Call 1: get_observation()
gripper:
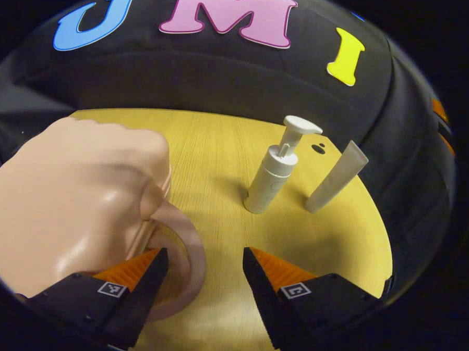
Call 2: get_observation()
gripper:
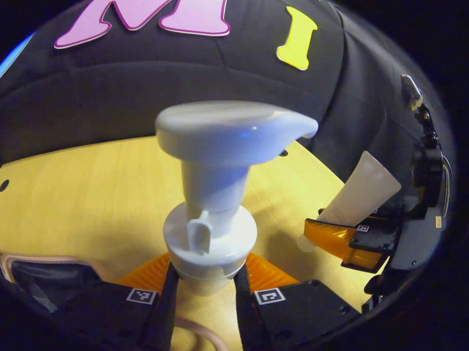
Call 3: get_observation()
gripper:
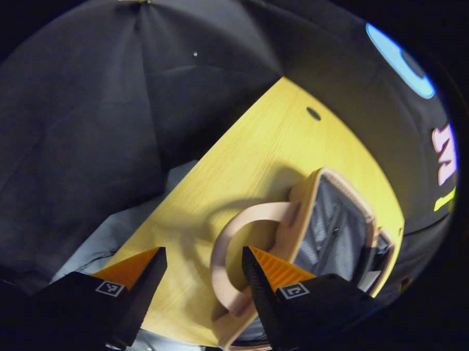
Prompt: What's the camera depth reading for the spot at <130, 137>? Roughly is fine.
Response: Approx. 15 in

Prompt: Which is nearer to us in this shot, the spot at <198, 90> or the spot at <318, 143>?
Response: The spot at <318, 143>

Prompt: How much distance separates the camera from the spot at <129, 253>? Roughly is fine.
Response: Approx. 6 in

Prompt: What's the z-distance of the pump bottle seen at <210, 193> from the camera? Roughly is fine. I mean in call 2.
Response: Approx. 2 in

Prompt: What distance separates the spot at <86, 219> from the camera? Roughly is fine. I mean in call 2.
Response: Approx. 8 in

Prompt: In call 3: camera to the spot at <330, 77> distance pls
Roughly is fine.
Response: Approx. 14 in

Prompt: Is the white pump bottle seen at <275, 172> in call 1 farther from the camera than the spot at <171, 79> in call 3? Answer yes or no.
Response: No

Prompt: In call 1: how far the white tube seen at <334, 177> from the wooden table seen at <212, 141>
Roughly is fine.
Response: Approx. 12 in

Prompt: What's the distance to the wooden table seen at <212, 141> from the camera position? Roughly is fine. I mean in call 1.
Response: Approx. 17 in

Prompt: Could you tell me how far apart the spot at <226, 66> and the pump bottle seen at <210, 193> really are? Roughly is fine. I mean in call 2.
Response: Approx. 15 in

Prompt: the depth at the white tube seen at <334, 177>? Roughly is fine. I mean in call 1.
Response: Approx. 10 in

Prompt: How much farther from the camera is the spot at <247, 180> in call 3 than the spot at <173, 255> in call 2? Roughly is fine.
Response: 7 in

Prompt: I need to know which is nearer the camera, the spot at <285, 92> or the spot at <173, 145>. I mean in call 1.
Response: The spot at <173, 145>

